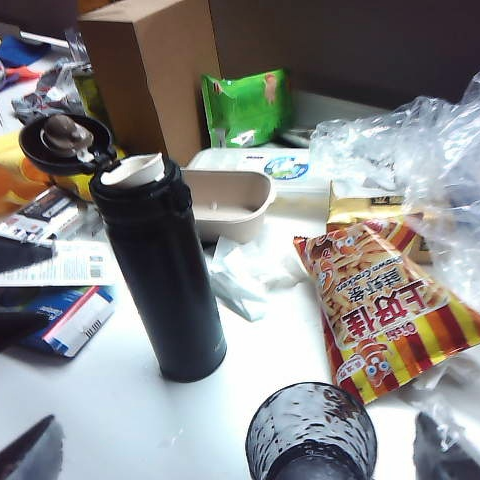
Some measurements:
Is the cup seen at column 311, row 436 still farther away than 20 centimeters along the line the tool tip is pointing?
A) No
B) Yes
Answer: A
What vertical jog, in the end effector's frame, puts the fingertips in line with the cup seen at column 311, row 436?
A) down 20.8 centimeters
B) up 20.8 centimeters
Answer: A
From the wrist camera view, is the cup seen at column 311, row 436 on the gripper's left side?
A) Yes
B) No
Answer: B
